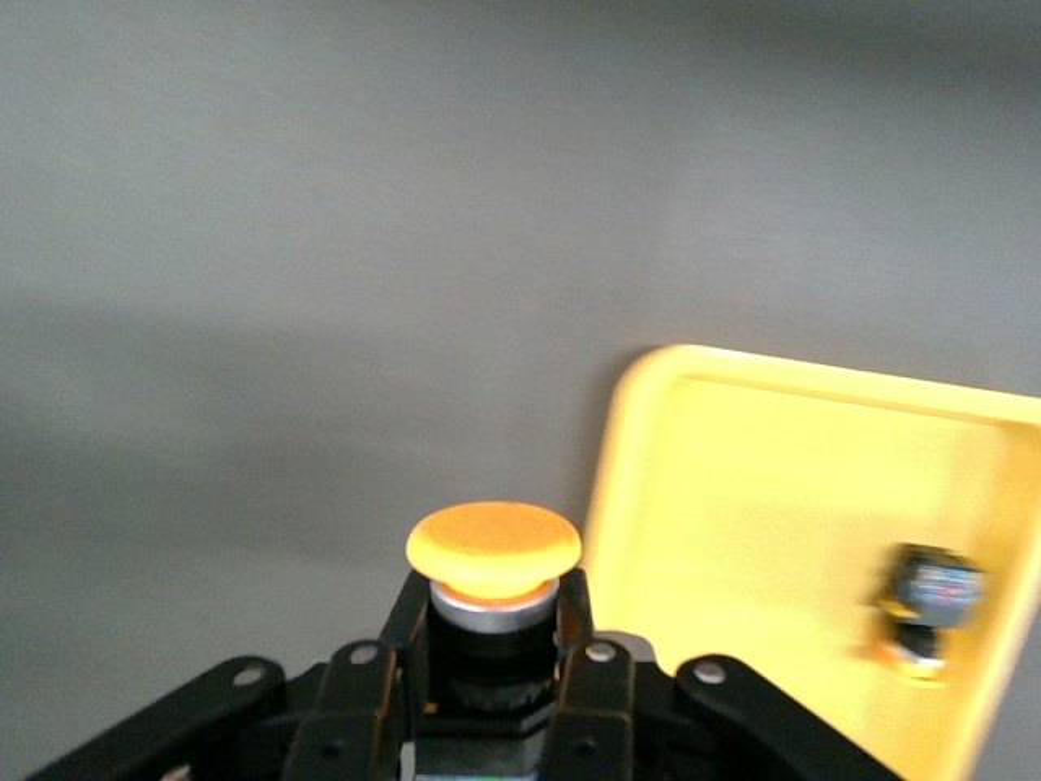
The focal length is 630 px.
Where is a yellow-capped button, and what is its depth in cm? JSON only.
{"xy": [485, 549], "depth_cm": 13.7}
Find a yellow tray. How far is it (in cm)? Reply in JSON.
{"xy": [765, 480], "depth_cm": 37.3}
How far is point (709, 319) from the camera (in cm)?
35.2
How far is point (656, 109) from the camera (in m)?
0.33
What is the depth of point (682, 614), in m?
0.39
